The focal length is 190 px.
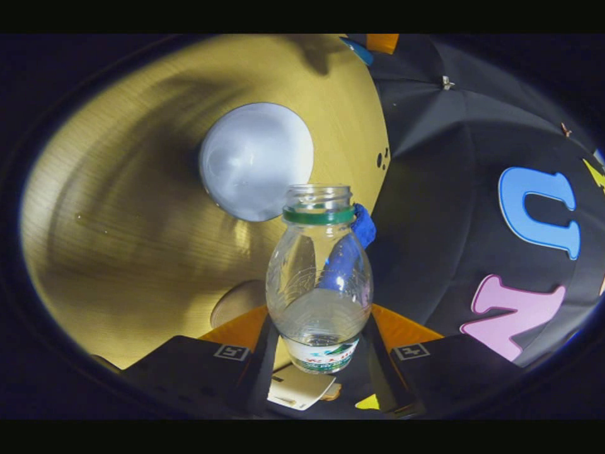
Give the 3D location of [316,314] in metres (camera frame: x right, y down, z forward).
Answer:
(0.006, 0.051, 0.089)

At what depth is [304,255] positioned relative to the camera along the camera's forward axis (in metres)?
0.090

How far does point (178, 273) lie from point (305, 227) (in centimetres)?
10.4

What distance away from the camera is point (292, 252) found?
0.301ft

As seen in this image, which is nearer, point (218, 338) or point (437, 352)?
point (437, 352)

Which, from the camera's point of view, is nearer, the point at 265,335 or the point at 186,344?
the point at 186,344

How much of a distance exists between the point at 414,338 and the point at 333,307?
5.1cm

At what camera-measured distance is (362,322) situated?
0.095 m

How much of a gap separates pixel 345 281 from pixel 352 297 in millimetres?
12

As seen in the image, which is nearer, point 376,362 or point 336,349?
point 376,362

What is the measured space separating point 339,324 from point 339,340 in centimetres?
1.4

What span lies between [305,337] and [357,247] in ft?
0.210

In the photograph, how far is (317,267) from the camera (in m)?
0.088

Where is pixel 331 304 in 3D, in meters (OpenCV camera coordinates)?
(0.014, 0.044, 0.088)

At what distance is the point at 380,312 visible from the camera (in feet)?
0.355

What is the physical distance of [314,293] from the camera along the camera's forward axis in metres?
0.088

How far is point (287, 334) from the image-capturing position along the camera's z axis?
0.096 meters

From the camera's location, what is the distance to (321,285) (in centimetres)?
8.8

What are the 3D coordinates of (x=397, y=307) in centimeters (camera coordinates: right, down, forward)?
(21.4, 20.6, 35.8)

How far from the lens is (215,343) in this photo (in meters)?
0.068

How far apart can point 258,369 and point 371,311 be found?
87mm
